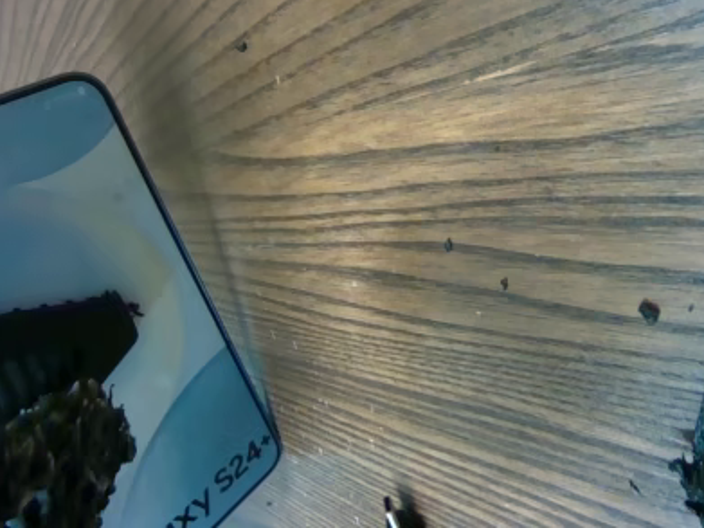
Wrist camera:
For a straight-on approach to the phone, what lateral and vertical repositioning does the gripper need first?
left 10.7 cm and up 0.4 cm

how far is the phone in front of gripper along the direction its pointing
6.4 cm

